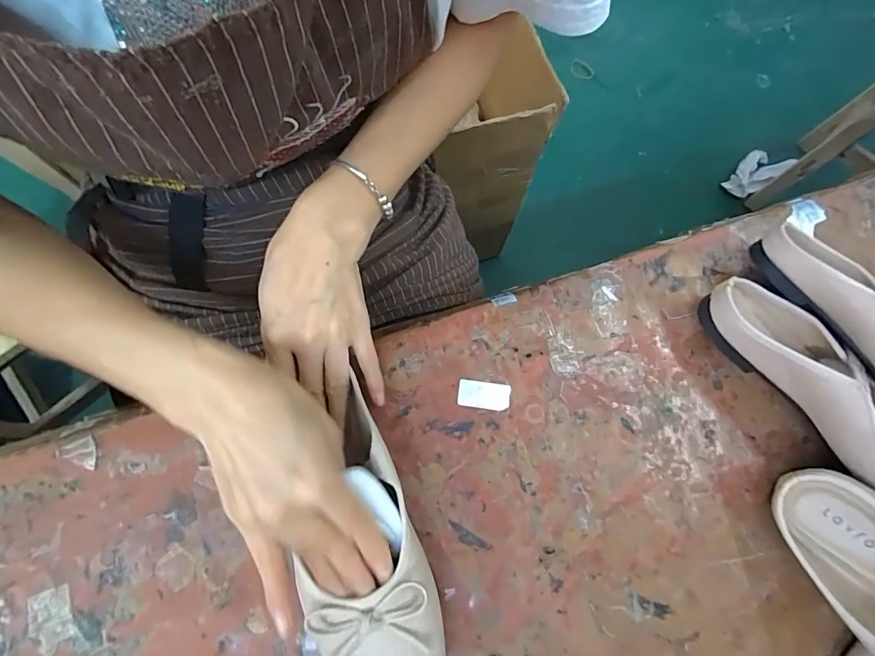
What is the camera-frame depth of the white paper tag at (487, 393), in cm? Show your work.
Opposite edges: (457, 392), (510, 399)
Real size across the line of sight ≈ 4.2 cm
Size in the image = √((510 - 457)² + (399 - 392)²) = 53 px
Focal length ≈ 430 px
Depth = focal length · real size / size in the image = 430 · 4.2 / 53 = 34.1 cm
